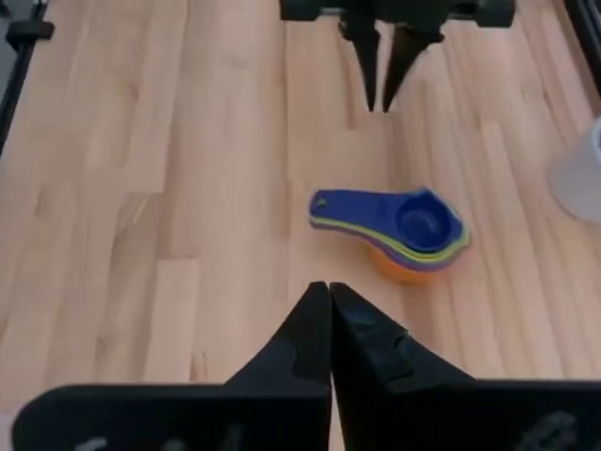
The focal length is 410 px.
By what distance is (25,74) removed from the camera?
1.663 ft

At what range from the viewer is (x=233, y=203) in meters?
0.44

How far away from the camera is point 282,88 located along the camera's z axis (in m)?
0.50

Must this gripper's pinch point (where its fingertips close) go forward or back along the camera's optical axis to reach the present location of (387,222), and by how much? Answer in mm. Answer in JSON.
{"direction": "forward", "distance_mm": 247}

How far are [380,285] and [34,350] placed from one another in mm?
335

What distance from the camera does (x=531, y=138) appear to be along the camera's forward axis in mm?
484

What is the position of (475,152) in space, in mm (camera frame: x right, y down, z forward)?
(202, -85, 475)

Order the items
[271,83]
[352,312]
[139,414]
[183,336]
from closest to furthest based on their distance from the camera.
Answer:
[139,414], [352,312], [183,336], [271,83]

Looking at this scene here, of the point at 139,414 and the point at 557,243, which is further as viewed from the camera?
the point at 557,243

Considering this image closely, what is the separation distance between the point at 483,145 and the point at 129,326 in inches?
17.03

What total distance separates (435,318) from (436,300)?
0.02 meters

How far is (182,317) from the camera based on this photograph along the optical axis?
1.278 ft

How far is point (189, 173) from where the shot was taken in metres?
0.45

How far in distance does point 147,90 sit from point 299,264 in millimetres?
292

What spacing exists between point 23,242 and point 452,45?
0.56 meters

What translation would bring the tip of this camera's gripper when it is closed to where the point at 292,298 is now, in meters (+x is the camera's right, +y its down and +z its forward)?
(-0.016, 0.053, 0.291)

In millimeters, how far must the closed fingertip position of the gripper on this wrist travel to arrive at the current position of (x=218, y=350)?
300

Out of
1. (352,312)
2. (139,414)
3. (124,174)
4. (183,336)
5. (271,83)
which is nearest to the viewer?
(139,414)

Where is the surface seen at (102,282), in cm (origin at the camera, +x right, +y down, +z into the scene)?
(-19.8, 5.7, 40.0)

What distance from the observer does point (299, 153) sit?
0.47 metres

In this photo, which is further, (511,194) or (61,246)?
(511,194)

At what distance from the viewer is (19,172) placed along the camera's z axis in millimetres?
448

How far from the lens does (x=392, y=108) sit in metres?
0.50

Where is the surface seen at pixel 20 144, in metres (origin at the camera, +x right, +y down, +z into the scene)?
(-0.325, -0.094, 0.463)

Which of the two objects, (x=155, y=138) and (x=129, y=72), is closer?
(x=155, y=138)

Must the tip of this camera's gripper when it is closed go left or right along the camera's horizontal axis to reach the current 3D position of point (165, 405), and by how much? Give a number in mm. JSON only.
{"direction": "left", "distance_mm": 20}

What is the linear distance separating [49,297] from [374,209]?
0.33 meters
